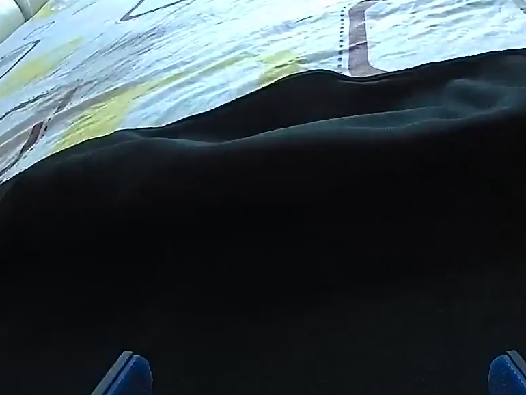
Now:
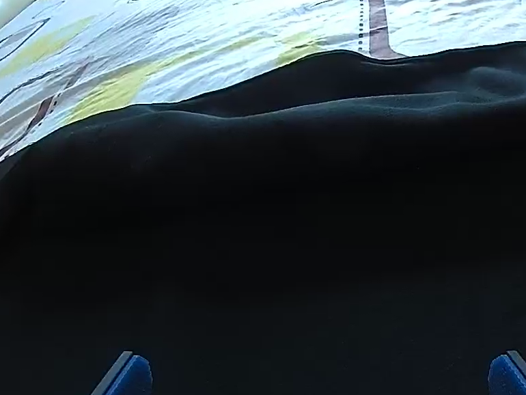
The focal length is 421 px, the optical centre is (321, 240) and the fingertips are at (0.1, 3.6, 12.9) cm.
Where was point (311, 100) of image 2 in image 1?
[290, 121]
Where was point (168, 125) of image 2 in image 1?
[151, 152]
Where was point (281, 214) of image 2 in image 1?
[261, 234]
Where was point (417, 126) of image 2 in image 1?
[392, 144]
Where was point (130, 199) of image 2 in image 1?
[116, 224]
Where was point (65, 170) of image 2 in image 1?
[54, 197]
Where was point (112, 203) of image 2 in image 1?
[99, 228]
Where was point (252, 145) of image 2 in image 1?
[230, 167]
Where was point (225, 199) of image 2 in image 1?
[207, 222]
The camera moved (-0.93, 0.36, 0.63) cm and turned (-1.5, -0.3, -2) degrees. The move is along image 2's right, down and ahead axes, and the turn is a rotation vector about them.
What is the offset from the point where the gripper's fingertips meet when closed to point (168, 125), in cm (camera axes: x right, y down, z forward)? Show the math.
Match in image 1: (151, 152)
Lens distortion: too large to triangulate
Depth by eye ~ 21.2 cm
Right of the camera ~ -8.4 cm
Down from the camera ~ -6.3 cm
From the fingertips = (right, down, depth) - fingertips = (-8.4, -6.3, 21.2) - (0.1, 3.6, 12.9) = (-8.5, -9.9, 8.3) cm
Between the fingers? no
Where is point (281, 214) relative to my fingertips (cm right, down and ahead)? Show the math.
Match in image 1: (261, 234)
Lens distortion: small
Without the rotation = (261, 234) rotated by (1.5, 0.3, 2) degrees = (264, 221)
Disparity in x = 264 - 281 = -17 px
Pixels from centre = 264 - 321 = -57 px
Depth = (focal length * move right - pixels from centre * move ahead) / disparity = (421 * (-0.93) - (-57) * 0.63) / (-17) = (-391.53 - (-35.91)) / (-17) = -355.62 / (-17) = 20.9 cm
Right of the camera = (x - centre x) * depth / focal length = (281 - 321) * 20.9 / 421 = -2.0 cm
Down from the camera = (y - centre y) * depth / focal length = (214 - 240) * 20.9 / 421 = -1.3 cm
From the fingertips = (right, down, depth) - fingertips = (-2.0, -1.3, 20.9) - (0.1, 3.6, 12.9) = (-2.1, -4.9, 8.0) cm
Between the fingers? no
